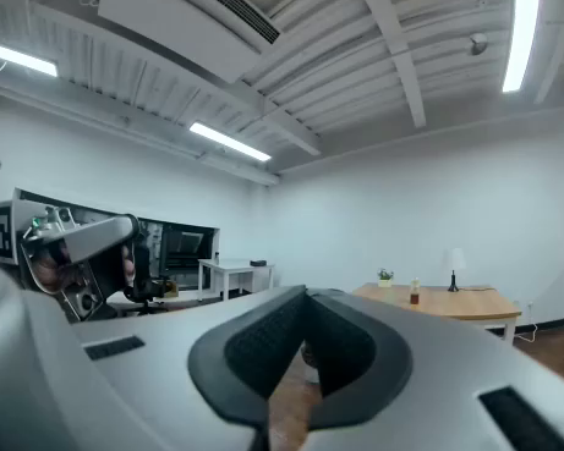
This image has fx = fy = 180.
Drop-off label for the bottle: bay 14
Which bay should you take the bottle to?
The bottle should go to bay 14.
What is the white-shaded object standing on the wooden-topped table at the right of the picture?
It is a table lamp with a white shade and a dark base.
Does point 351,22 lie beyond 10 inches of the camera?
Yes.
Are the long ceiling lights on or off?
The long ceiling lights are on.
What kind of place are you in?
I am indoors in a room with plain white walls, desks and exposed ceiling beams.
